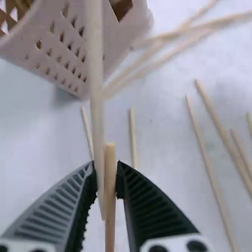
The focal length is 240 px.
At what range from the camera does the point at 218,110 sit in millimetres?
276

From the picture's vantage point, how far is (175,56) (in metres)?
0.291

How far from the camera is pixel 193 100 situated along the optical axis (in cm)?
28.3

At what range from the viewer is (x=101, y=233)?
0.957ft

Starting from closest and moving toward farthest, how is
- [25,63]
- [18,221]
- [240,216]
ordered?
[18,221] < [25,63] < [240,216]

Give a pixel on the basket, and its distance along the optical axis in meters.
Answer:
(47, 47), 0.198 meters

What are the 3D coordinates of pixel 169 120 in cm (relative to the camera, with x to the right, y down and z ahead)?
(5.2, -0.7, 28.7)

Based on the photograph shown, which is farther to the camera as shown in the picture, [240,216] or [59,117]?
[59,117]

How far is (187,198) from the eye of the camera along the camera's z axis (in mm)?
274

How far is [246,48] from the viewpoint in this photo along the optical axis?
0.274 m

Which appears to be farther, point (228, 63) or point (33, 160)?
point (33, 160)

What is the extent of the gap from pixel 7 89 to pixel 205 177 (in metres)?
0.296

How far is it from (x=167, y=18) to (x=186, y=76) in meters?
0.078

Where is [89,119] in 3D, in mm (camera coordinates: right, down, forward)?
(-49, -9, 313)

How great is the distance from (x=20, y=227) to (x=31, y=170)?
0.861ft

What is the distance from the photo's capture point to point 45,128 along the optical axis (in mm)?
326

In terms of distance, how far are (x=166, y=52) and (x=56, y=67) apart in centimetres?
13.8

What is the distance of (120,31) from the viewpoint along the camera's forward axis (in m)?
0.266
